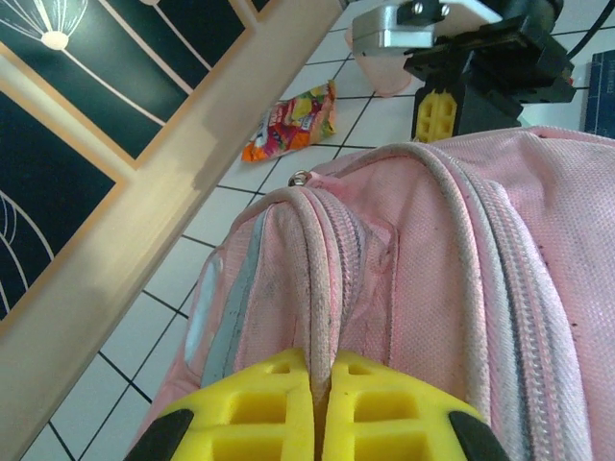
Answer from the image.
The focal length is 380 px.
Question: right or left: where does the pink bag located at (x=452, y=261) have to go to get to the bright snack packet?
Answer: left

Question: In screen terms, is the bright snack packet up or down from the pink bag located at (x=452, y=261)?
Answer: up

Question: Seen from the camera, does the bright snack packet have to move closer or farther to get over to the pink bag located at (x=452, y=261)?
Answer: closer

